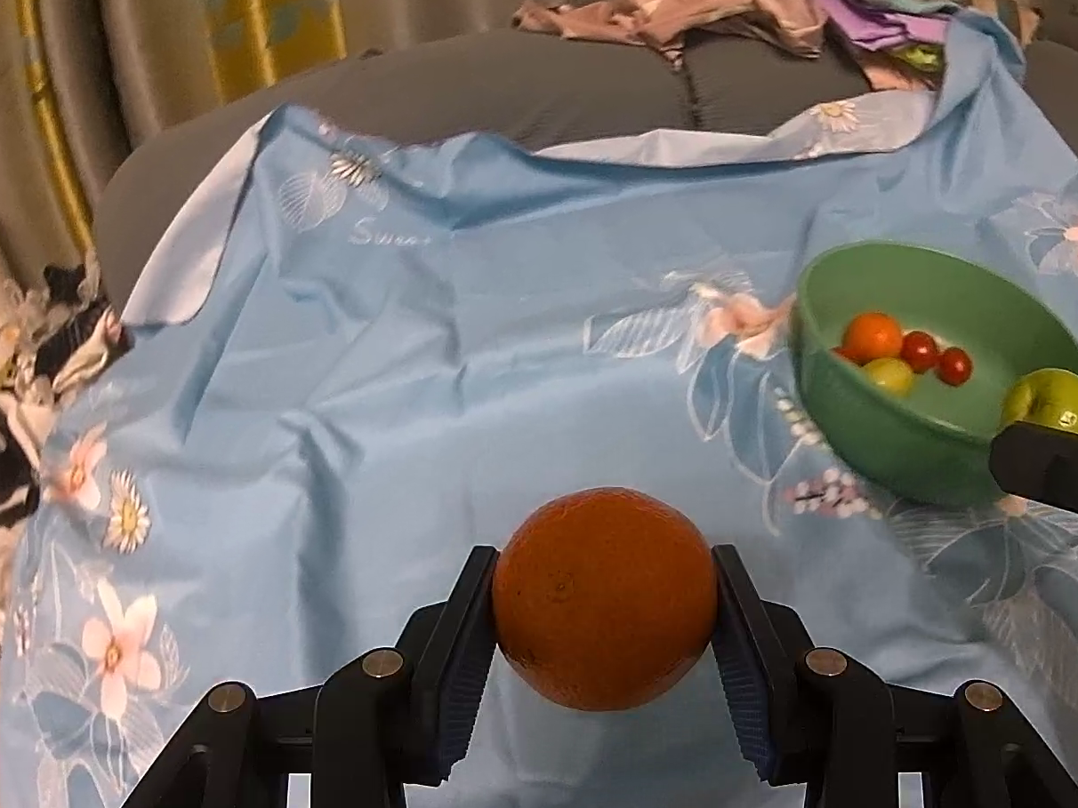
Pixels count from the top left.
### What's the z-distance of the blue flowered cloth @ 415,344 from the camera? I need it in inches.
14.3in

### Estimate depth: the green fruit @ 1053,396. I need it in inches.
4.4in

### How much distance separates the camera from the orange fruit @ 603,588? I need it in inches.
3.6in

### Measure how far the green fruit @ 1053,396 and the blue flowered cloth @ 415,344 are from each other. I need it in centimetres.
35.9cm

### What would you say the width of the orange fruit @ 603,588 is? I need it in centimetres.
4.2cm

